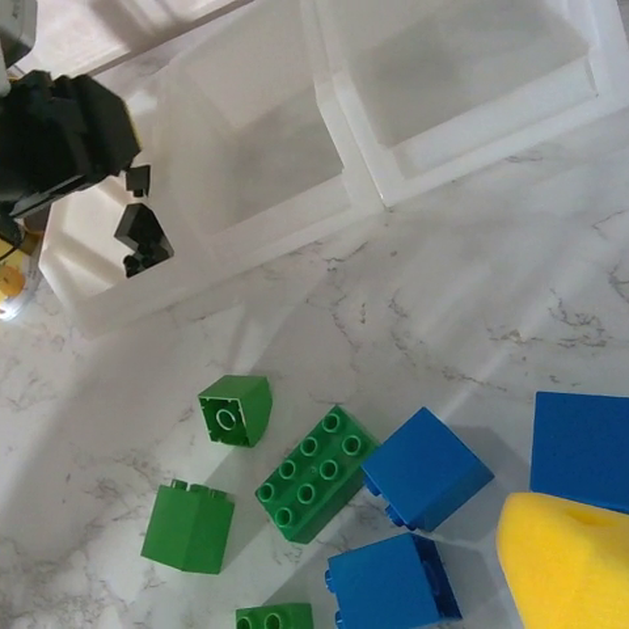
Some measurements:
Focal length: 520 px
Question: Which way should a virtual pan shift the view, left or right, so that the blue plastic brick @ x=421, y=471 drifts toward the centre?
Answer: Right.

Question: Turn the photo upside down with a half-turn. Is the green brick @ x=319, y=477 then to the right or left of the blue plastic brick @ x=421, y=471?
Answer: Right.

